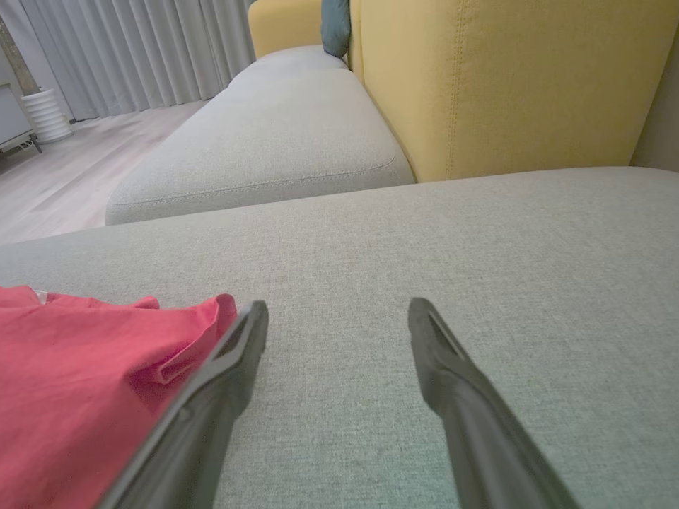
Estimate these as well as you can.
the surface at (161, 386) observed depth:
163mm.
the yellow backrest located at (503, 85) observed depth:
465mm.
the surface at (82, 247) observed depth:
381mm.
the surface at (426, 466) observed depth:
151mm.
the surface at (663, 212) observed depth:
304mm.
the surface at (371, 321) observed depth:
223mm.
